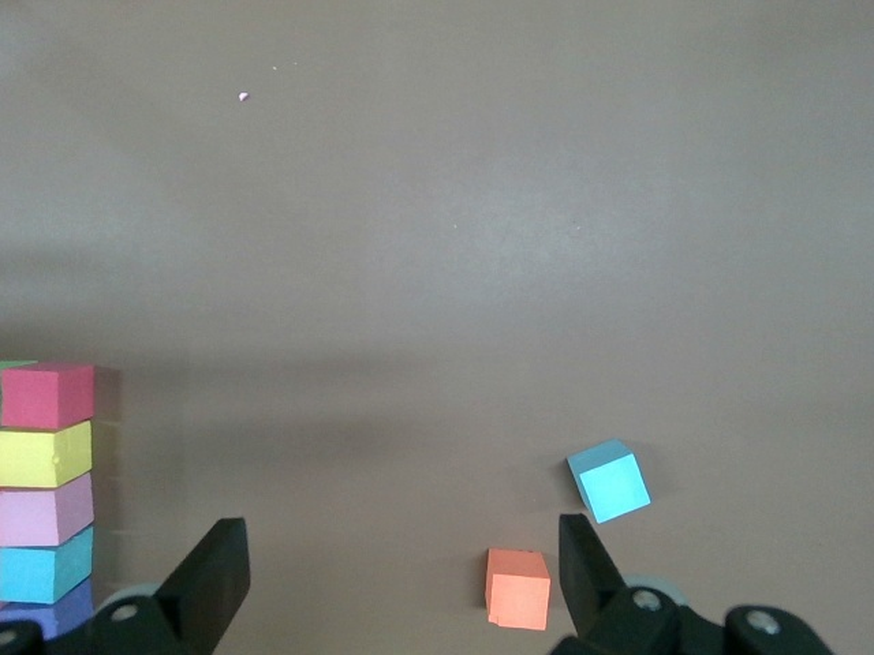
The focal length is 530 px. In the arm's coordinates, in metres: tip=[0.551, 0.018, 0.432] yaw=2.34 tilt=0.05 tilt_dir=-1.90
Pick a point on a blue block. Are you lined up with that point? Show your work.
Blue block: pixel (608, 478)
Spot straight below the gripper: (435, 354)
Gap right in the picture ≈ 0.183 m
Gap up in the picture ≈ -0.129 m
Picture right, in the arm's axes = (cos(yaw), sin(yaw)) = (cos(2.34), sin(2.34)) = (-0.696, 0.718)
Picture up, in the arm's axes = (-sin(yaw), cos(yaw)) = (-0.718, -0.696)
Move = gap right * picture right + gap up * picture up = 0.183 * (-0.696, 0.718) + (-0.129) * (-0.718, -0.696) = (-0.035, 0.221) m
Goal = tip + move = (0.551, 0.018) + (-0.035, 0.221) = (0.516, 0.239) m
Length of the move = sqrt((-0.035)^2 + 0.221^2) = 0.224 m
Lined up (within 0.02 m)? 0.224 >= 0.02, so no
